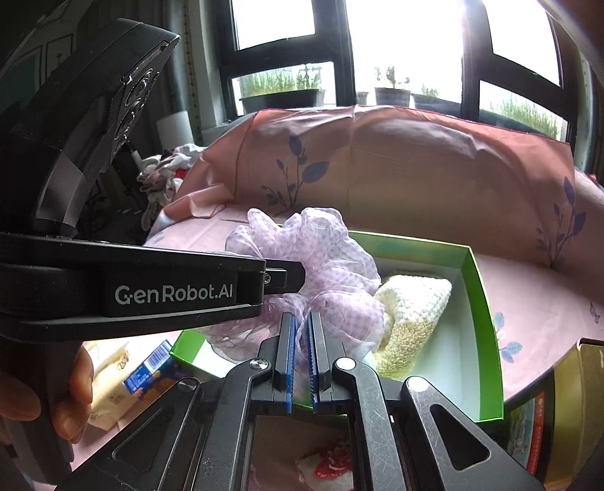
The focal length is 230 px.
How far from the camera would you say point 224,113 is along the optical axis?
108.0 cm

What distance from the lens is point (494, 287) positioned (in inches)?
10.01

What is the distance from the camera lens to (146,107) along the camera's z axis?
925 millimetres

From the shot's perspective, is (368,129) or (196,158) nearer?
(368,129)

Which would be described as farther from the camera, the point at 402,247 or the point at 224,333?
the point at 402,247

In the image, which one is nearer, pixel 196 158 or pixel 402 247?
pixel 402 247

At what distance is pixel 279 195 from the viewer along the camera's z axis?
51.4 cm

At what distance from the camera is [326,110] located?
440 millimetres

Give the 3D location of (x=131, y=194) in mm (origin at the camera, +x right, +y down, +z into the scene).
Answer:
(-930, -355, 1009)

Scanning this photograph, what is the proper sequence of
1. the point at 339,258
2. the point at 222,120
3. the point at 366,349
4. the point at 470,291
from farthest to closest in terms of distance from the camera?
the point at 222,120 → the point at 470,291 → the point at 339,258 → the point at 366,349

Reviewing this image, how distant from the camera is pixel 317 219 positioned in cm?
14.1

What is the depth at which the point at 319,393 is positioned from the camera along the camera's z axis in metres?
0.065

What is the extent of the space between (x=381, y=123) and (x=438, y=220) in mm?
214

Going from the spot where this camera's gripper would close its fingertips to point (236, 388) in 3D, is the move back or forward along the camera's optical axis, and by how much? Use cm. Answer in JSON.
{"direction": "back", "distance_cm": 6.8}

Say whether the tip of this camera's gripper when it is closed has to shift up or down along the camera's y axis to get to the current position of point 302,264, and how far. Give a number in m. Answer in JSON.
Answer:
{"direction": "up", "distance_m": 0.033}

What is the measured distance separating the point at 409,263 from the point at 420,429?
245mm

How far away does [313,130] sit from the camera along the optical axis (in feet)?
1.380

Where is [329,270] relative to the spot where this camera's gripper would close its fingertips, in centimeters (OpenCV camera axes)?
(1.6, -3.0, 0.3)

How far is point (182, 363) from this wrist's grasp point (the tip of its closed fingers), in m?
0.120

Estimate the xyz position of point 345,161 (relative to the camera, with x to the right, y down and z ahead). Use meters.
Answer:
(0.086, -0.184, 0.408)

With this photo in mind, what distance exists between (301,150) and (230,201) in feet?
0.695

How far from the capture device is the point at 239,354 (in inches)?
4.73

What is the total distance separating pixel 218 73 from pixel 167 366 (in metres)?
1.379

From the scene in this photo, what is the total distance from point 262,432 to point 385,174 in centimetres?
42.6

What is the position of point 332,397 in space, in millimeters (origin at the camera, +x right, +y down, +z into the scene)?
(10, 43, 63)

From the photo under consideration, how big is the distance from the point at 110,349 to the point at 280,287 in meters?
0.214

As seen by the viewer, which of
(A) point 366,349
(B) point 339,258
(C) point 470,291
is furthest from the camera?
(C) point 470,291
